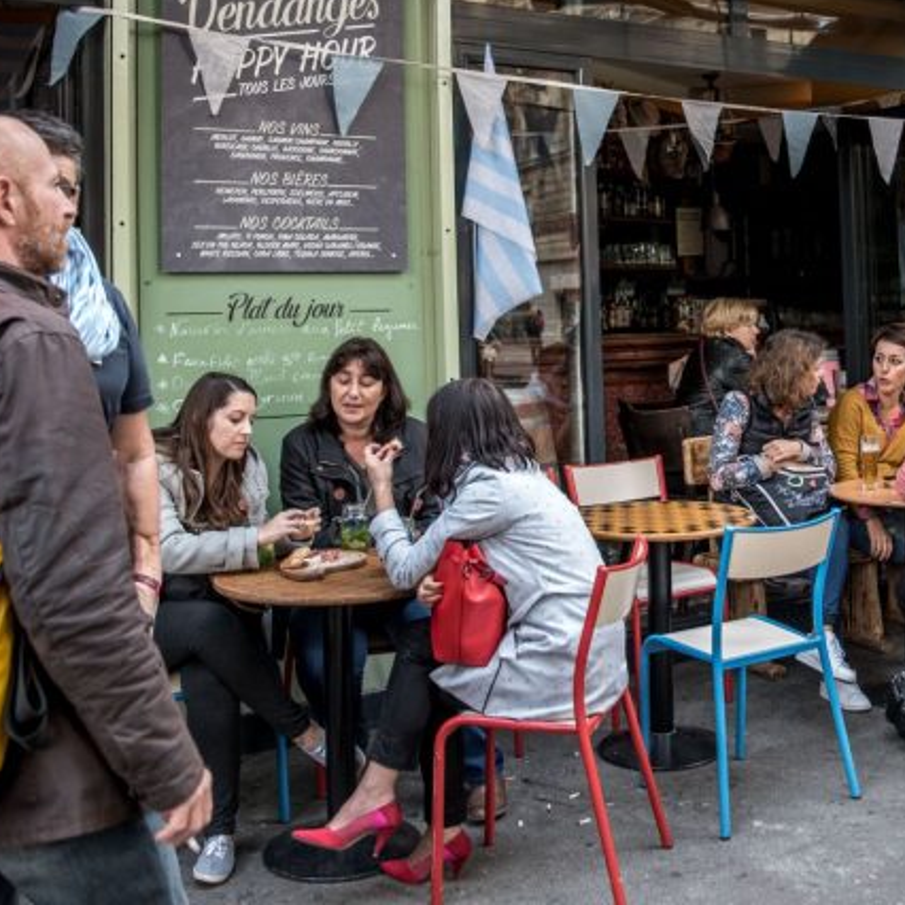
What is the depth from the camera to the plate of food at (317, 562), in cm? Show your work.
Edge pixels: (279, 564), (366, 563)
Physical size parallel to the image plane ≈ 26.6 cm
Size in the image = √((366 − 279)² + (564 − 563)²) = 87 px
Focal length ≈ 1220 px
Distance from the camera = focal length × physical size / size in the image = 1220 × 26.6 / 87 = 373.0 cm
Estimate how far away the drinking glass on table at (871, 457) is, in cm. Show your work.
Edge pixels: (871, 435), (871, 487)
Physical size parallel to the image plane ≈ 22.3 cm
Size in the image = 487 − 435 = 52 px
Distance from the camera = focal length × physical size / size in the image = 1220 × 22.3 / 52 = 523.2 cm
